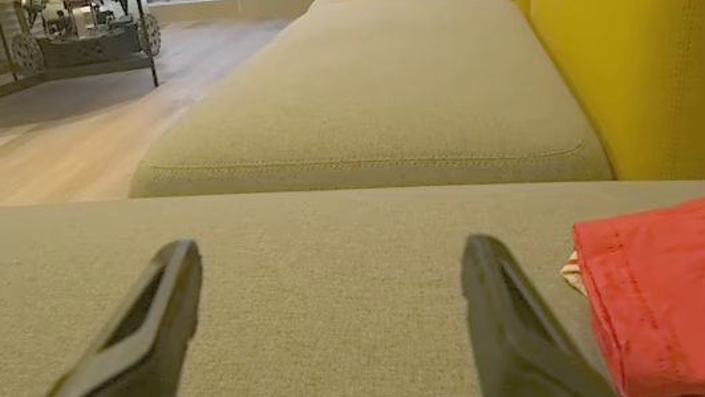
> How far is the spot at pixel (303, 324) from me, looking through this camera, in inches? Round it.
14 in
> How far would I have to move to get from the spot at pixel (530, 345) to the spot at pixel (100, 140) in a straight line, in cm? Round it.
205 cm
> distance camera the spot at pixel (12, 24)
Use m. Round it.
3.04 m
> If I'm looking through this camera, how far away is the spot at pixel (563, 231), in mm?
426 mm
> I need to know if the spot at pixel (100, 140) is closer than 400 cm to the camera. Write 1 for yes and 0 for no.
1
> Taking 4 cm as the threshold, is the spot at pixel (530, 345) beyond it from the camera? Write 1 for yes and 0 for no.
1
